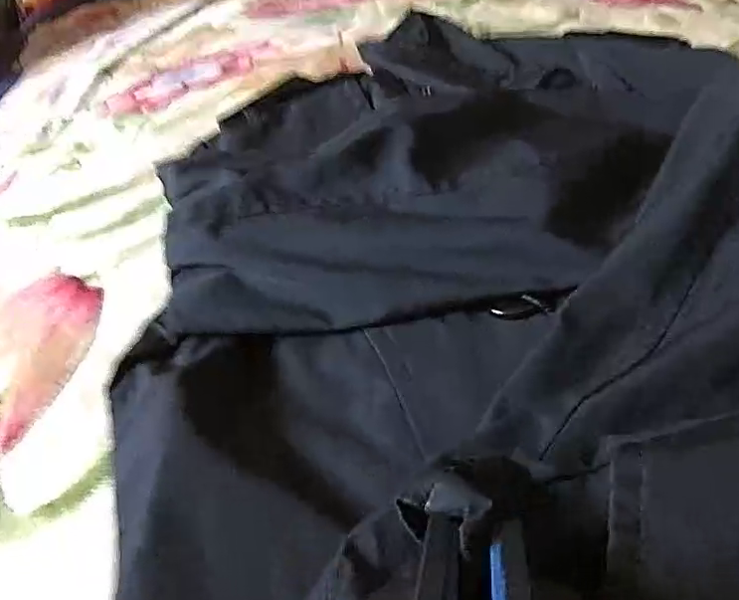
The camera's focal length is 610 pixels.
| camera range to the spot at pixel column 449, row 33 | 45.3cm |
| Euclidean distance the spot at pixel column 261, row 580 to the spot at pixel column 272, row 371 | 8.2cm |
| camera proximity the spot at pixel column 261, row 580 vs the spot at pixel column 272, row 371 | the spot at pixel column 261, row 580 |
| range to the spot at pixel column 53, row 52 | 108.9cm |
